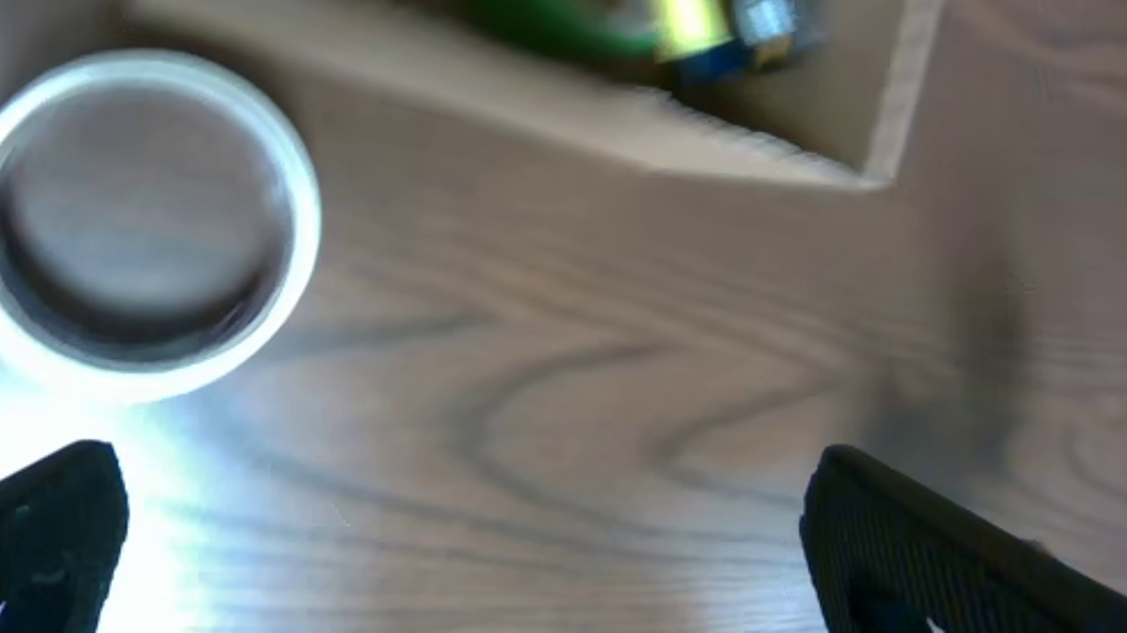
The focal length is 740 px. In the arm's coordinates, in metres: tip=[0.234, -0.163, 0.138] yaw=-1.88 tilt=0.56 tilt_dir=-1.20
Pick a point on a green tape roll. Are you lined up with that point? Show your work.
Green tape roll: pixel (527, 5)
Going straight down, the gripper lands at: (241, 278)
Gap right in the picture ≈ 0.076 m
Gap up in the picture ≈ 0.083 m
Picture right, in the arm's axes = (cos(yaw), sin(yaw)) = (cos(-1.88), sin(-1.88)) = (-0.304, -0.953)
Picture up, in the arm's axes = (-sin(yaw), cos(yaw)) = (0.953, -0.304)
Move = gap right · picture right + gap up · picture up = 0.076 · (-0.304, -0.953) + 0.083 · (0.953, -0.304) = (0.056, -0.098) m
New position = tip + move = (0.234, -0.163) + (0.056, -0.098) = (0.290, -0.261) m
Length of the move = √(0.056² + (-0.098)²) = 0.113 m
Lined up (within 0.02 m)? 0.113 ≥ 0.02, so no
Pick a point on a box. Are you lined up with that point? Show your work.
Box: pixel (804, 124)
Going straight down, the gripper lands at: (241, 278)
Gap right in the picture ≈ 0.146 m
Gap up in the picture ≈ 0.050 m
Picture right, in the arm's axes = (cos(yaw), sin(yaw)) = (cos(-1.88), sin(-1.88)) = (-0.304, -0.953)
Picture up, in the arm's axes = (-sin(yaw), cos(yaw)) = (0.953, -0.304)
Move = gap right · picture right + gap up · picture up = 0.146 · (-0.304, -0.953) + 0.050 · (0.953, -0.304) = (0.003, -0.154) m
New position = tip + move = (0.234, -0.163) + (0.003, -0.154) = (0.237, -0.317) m
Length of the move = √(0.003² + (-0.154)²) = 0.154 m
Lined up (within 0.02 m)? 0.154 ≥ 0.02, so no
